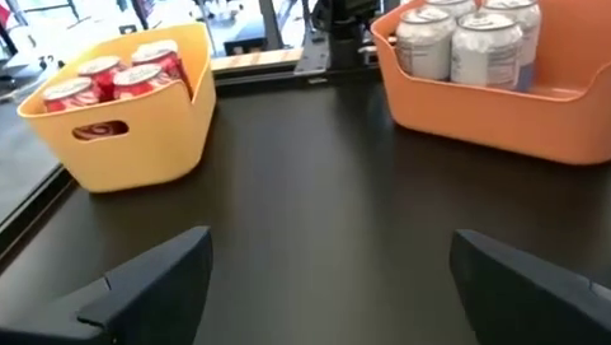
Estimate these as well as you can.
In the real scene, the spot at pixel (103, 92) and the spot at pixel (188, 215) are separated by 0.182m, point to point.
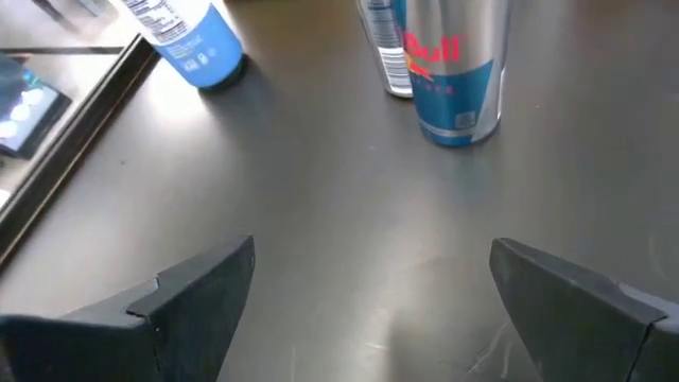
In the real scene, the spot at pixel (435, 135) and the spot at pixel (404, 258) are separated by 0.081m, point to point.
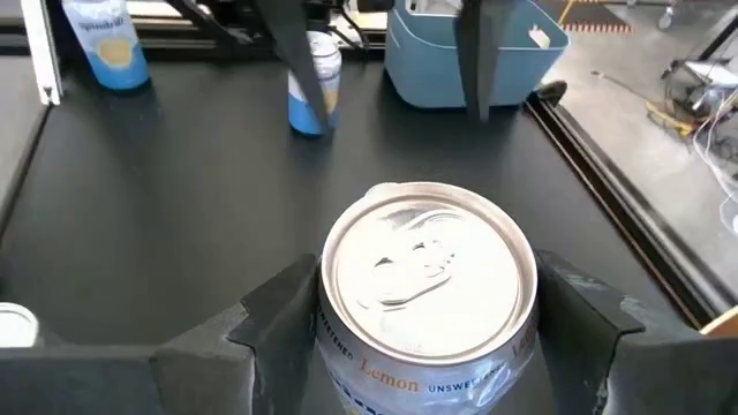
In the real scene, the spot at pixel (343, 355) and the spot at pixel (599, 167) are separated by 0.609m, point to point.
